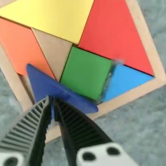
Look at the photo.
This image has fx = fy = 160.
grip width for the green square at pixel [85, 72] (centimetres): 3.5
